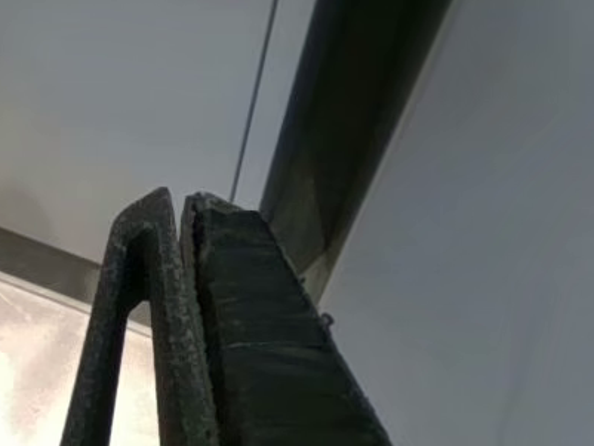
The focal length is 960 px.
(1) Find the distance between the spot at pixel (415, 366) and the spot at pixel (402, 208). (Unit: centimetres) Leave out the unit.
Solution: 15.8
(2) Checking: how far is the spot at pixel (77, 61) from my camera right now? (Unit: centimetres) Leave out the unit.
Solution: 54.2
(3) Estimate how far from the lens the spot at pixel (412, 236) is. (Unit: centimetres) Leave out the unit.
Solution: 45.5
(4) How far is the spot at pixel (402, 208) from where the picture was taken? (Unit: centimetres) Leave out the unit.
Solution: 43.9
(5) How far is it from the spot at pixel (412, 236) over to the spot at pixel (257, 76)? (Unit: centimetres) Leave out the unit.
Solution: 12.6
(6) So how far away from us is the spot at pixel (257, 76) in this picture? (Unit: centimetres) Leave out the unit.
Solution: 51.4
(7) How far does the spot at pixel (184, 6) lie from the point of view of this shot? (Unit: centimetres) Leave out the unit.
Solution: 48.2
